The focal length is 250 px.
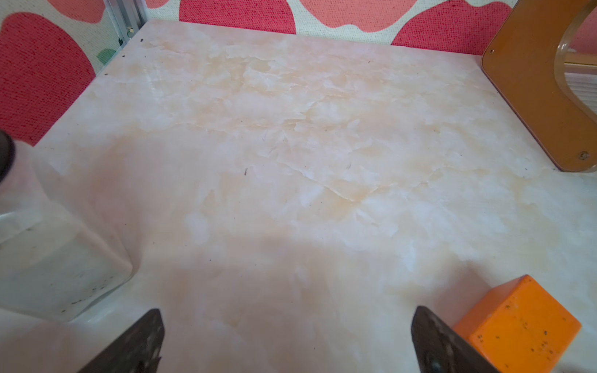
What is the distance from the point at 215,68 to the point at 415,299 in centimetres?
28.7

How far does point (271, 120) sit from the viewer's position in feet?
0.790

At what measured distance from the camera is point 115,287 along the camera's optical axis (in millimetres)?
145

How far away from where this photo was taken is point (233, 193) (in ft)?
0.623

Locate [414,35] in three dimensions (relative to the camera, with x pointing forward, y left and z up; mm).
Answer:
(384, -178, 219)

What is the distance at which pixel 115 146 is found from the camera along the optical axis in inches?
7.94

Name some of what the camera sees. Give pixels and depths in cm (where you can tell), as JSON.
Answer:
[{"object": "clear jar", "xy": [22, 246]}, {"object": "orange block", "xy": [519, 330], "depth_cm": 13.2}]

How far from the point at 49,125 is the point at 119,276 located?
0.246 meters

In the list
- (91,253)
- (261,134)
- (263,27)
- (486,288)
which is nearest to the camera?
(91,253)

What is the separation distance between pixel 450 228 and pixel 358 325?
104mm

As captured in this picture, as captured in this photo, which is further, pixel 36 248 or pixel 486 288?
pixel 486 288

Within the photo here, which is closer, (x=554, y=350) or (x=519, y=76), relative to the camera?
(x=554, y=350)

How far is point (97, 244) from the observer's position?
0.379 feet

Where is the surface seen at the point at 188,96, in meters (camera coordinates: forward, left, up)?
(0.248, 0.115, 0.088)

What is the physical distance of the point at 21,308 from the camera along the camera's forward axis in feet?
0.344

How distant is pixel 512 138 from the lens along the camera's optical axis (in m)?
0.266

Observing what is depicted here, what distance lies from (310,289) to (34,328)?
6.14 inches

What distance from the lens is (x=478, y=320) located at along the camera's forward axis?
0.452 ft
